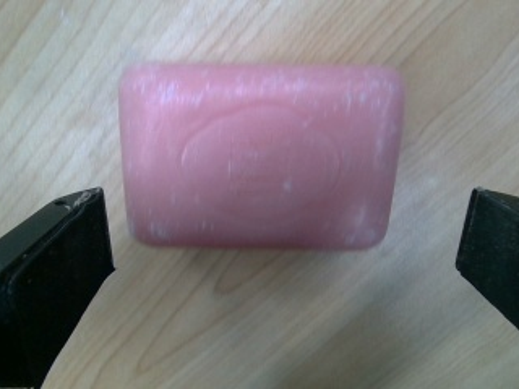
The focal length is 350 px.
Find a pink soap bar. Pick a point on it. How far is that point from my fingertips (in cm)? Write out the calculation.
Where the fingertips would meet: at (278, 200), depth ≈ 11.2 cm
Pink soap bar: at (261, 143), depth ≈ 9.1 cm
Ahead = object depth − fingertip depth = 9.1 − 11.2 = -2.1 cm
Right of the fingertips ≈ -0.6 cm
Down from the fingertips ≈ -1.5 cm
Straight-line distance = √(ahead² + right² + down²) = √((-2.1)² + (-0.6)² + (-1.5)²) = 2.6 cm
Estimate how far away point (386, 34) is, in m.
0.114
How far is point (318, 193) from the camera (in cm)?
9.4
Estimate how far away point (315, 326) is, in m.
0.139
